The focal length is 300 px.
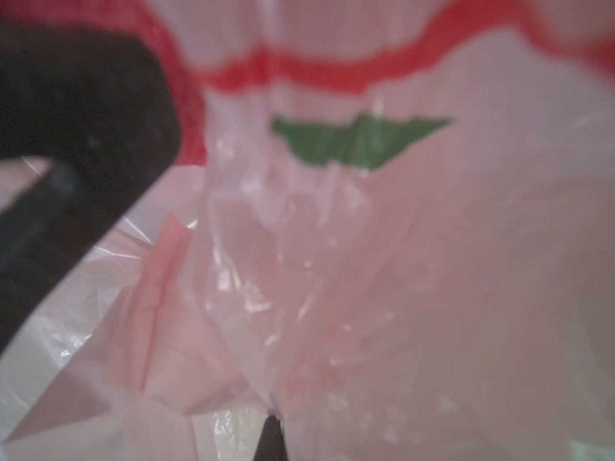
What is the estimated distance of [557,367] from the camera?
0.110 m

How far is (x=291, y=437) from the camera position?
0.083 metres

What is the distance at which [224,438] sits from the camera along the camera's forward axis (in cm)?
14.9

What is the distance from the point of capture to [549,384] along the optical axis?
0.367ft

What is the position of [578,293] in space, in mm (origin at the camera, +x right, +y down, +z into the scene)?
(85, 19, 103)

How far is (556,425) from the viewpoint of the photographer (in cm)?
11.4

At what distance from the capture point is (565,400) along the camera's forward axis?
0.365ft

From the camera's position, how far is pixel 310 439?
11.9 centimetres

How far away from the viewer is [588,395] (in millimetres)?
109

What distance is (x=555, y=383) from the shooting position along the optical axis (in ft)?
0.365
